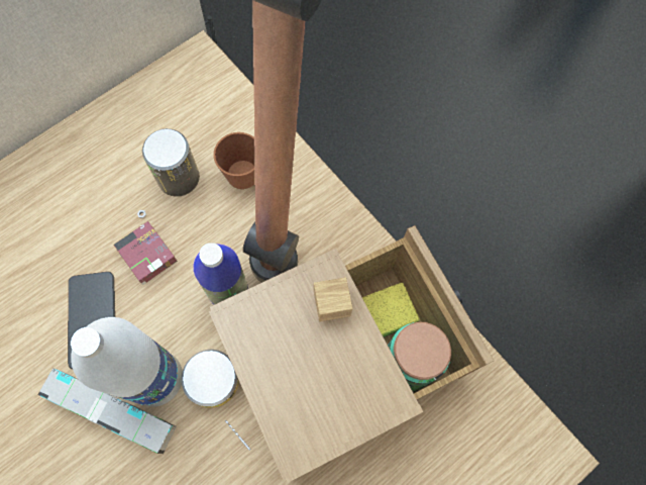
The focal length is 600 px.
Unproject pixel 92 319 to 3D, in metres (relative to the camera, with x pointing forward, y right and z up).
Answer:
(0.952, -0.368, -0.123)

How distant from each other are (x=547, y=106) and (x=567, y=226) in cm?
42.2

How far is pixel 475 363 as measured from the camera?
818 mm

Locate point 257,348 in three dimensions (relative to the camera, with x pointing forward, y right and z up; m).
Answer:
(0.776, -0.084, -0.136)

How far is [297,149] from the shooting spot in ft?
3.52

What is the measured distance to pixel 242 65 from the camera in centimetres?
202.4

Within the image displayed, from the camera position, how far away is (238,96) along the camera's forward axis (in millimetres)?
1106

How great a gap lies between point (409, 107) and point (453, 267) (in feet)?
1.82

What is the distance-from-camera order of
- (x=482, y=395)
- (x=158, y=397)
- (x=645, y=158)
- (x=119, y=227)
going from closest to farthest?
1. (x=158, y=397)
2. (x=482, y=395)
3. (x=119, y=227)
4. (x=645, y=158)

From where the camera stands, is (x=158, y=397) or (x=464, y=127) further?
(x=464, y=127)

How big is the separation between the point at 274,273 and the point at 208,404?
223 millimetres

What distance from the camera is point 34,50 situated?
0.93m

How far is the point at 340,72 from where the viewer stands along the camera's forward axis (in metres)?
2.02

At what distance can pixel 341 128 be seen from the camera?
6.400ft

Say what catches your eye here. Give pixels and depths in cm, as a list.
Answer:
- bottle (219, 272): 83.2 cm
- box (144, 253): 97.2 cm
- cup (236, 159): 104.9 cm

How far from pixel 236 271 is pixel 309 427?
243mm

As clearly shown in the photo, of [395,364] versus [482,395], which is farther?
[482,395]

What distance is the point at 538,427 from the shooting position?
3.026 feet
